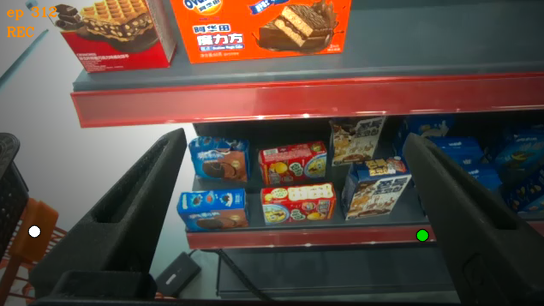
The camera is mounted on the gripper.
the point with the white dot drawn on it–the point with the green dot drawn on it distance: 68 cm.
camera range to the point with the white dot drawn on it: 35 cm.
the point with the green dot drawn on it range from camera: 61 cm.
